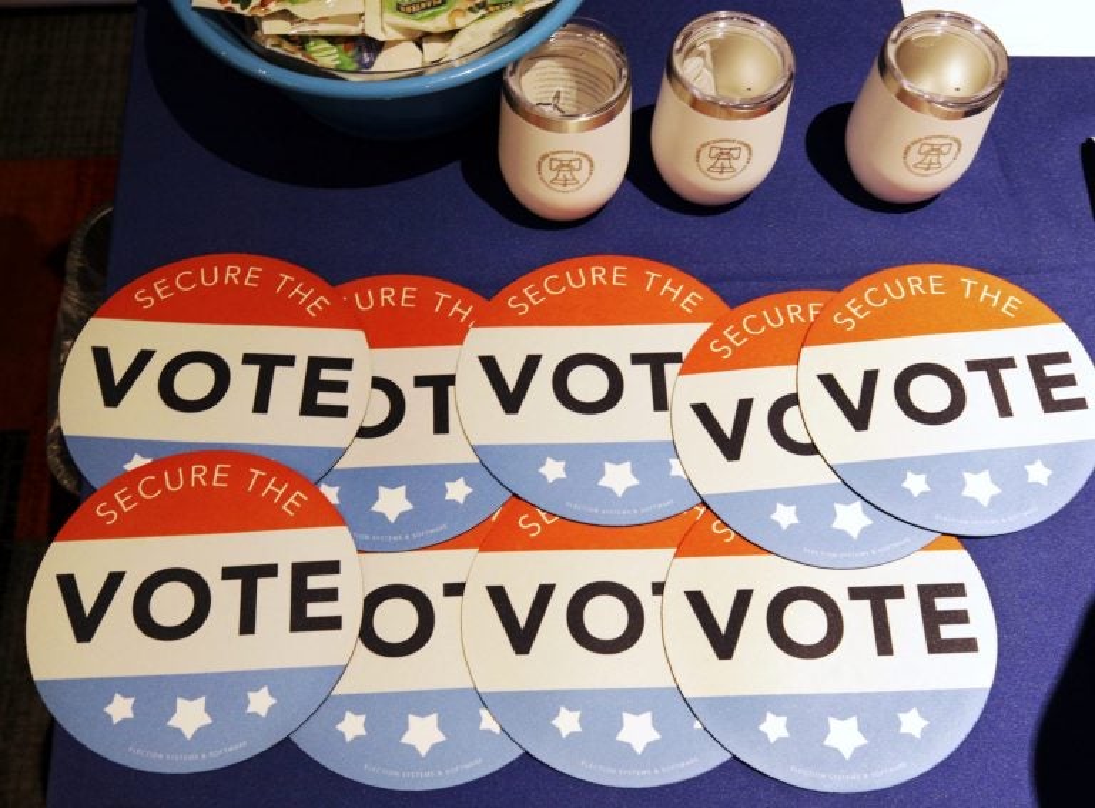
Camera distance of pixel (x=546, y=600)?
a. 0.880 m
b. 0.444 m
a.
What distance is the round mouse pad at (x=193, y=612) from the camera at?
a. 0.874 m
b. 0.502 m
a.
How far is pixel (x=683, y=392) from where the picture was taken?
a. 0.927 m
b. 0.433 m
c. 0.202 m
a.
